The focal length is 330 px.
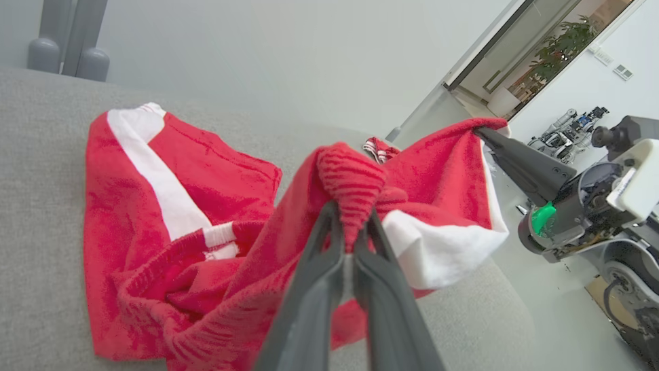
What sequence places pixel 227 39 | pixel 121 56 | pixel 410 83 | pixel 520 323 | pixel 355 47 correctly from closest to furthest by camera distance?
1. pixel 520 323
2. pixel 121 56
3. pixel 227 39
4. pixel 355 47
5. pixel 410 83

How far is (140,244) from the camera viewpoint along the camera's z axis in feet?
0.69

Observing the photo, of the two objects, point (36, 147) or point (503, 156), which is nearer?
point (36, 147)

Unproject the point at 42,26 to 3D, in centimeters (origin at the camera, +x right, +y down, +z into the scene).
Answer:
(-43.7, -24.3, 50.2)

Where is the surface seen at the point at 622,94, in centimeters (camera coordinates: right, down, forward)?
(279.5, -87.6, 301.5)

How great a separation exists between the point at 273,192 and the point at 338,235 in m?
0.25

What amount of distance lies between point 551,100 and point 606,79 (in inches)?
19.54

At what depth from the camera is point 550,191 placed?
28.0 cm

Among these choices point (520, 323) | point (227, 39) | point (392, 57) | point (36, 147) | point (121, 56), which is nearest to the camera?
point (36, 147)

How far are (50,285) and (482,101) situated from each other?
5.30m

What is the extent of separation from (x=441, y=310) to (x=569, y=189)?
0.20 meters

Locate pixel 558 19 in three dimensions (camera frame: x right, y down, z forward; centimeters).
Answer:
(284.3, -206.5, 398.9)

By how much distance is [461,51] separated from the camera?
3.460 feet

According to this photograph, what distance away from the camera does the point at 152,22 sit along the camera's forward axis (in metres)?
0.58

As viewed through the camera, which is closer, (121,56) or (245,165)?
(245,165)

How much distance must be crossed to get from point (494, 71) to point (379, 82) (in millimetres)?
4334

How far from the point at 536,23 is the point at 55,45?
5.09m

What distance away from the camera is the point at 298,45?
2.473 ft

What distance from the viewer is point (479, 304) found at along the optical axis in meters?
0.46

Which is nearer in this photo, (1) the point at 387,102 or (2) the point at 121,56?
(2) the point at 121,56

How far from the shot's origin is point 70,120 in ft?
0.90

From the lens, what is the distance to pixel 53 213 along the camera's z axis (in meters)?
0.21

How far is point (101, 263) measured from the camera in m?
0.20
